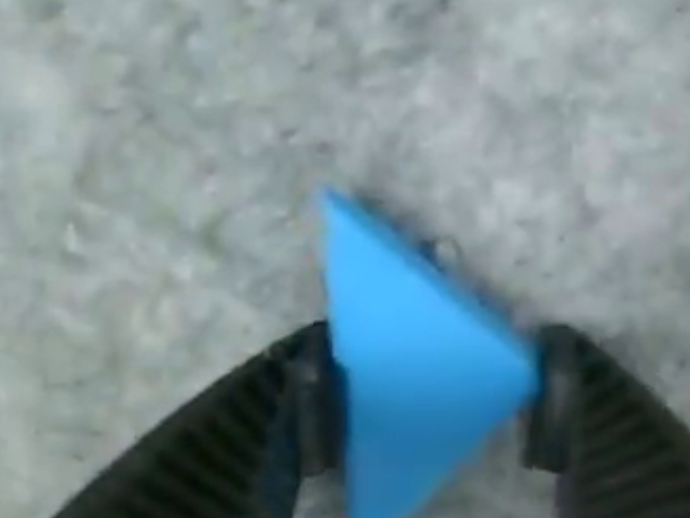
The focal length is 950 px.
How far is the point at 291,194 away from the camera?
11.5 centimetres

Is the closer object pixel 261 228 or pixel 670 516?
pixel 670 516

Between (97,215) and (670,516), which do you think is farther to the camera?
(97,215)

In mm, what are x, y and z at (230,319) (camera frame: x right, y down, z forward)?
(-14, 7, 120)

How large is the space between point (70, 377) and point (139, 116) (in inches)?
1.34

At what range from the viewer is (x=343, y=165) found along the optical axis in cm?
11.4

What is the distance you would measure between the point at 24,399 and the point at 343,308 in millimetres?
42

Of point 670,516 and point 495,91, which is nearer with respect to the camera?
point 670,516

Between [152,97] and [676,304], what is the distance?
7.1 cm

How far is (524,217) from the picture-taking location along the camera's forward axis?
118 mm

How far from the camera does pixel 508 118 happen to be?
114 millimetres

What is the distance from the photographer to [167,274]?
0.118 meters

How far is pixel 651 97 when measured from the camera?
0.113 m

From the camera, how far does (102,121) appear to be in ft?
0.366

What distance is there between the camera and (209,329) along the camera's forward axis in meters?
0.121

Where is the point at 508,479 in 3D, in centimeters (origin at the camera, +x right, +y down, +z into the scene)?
(2.2, 2.9, 13.0)

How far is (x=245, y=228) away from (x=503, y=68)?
37 mm

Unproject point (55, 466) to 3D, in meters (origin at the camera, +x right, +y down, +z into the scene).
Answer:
(-0.036, 0.026, 0.125)

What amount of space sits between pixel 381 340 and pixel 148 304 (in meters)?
0.029

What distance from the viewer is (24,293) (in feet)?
0.387
